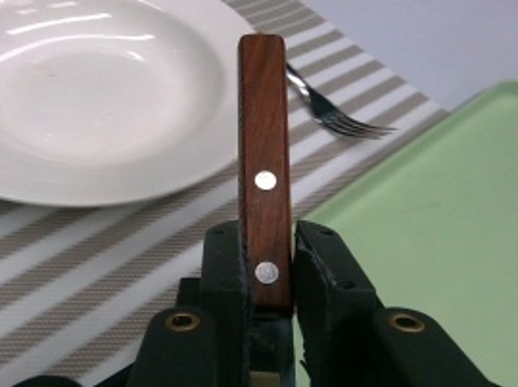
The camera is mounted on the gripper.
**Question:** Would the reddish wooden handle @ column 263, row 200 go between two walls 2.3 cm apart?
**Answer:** Yes.

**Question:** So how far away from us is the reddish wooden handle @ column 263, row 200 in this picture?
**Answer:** Roughly 10.0 cm.

